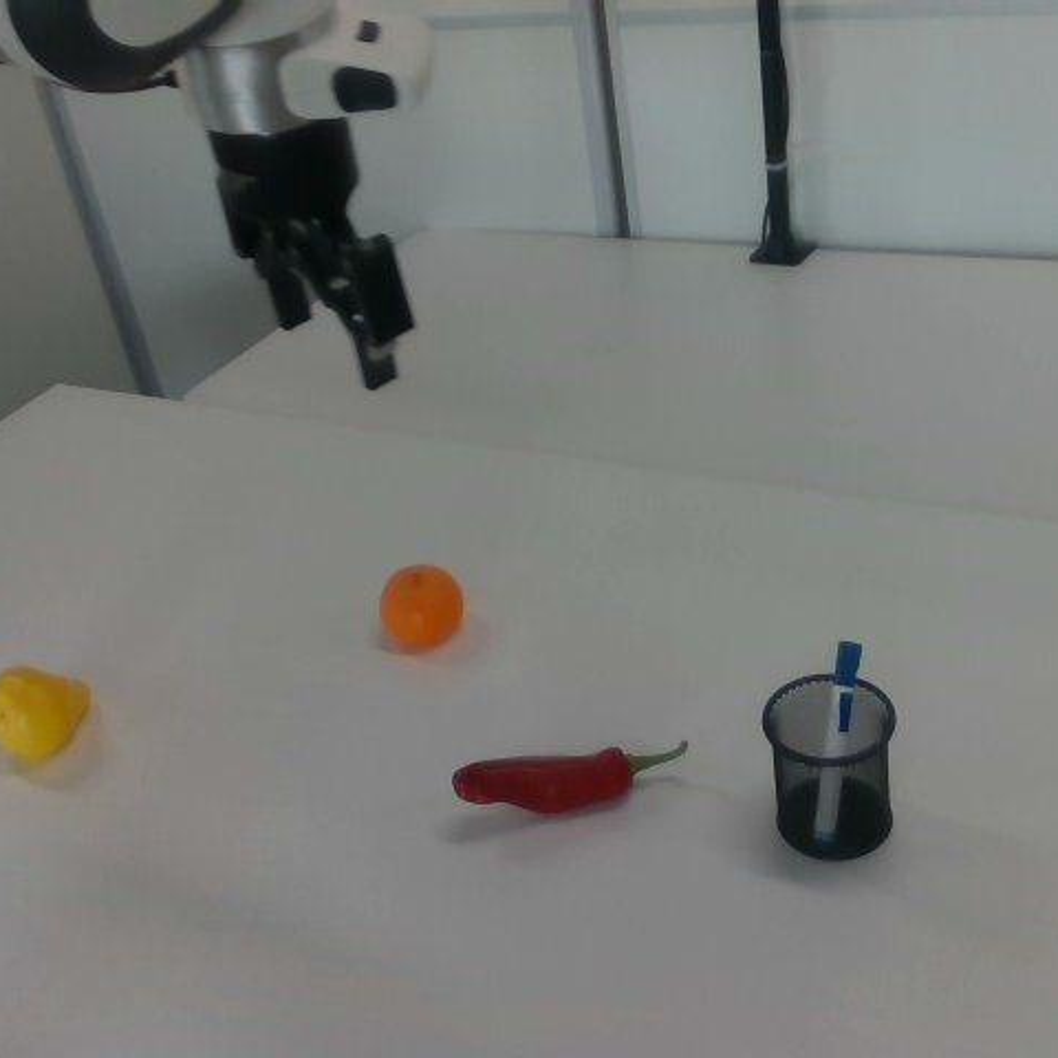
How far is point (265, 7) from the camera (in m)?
0.643
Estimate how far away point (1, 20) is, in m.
0.561
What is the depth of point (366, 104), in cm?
68.0
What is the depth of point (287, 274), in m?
0.833
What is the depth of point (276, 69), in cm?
66.1
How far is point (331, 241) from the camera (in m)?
0.738
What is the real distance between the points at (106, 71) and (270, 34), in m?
0.094
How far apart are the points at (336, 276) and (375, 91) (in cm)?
12.6
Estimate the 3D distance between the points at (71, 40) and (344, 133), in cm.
17.9
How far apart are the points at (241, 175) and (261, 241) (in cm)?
7.8
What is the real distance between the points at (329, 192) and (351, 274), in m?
0.045
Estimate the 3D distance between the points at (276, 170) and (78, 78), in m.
0.133
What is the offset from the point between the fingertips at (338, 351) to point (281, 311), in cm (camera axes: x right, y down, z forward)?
-3.8, -2.6, 1.0
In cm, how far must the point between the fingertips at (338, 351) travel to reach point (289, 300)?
4.8
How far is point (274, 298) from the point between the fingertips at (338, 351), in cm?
5.2
